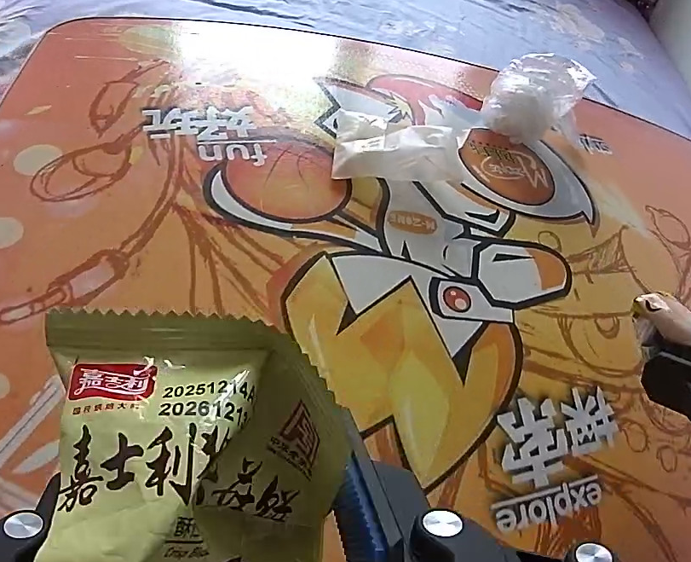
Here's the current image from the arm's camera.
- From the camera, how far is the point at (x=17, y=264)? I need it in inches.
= 6.8
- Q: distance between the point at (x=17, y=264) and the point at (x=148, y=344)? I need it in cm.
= 12.2
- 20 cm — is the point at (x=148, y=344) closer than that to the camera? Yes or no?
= Yes.
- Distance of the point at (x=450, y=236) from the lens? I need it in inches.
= 9.4
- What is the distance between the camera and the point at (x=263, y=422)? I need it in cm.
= 8.7
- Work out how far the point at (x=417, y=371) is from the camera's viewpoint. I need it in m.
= 0.192
